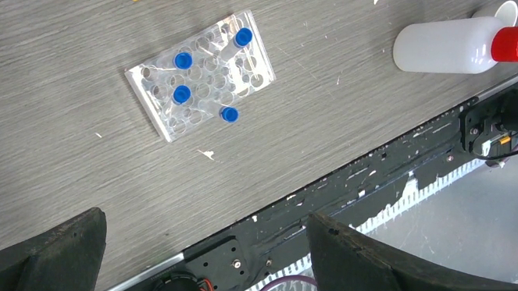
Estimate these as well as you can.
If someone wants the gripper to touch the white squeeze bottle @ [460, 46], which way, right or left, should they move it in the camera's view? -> right
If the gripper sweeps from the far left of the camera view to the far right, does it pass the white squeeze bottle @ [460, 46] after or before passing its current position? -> after
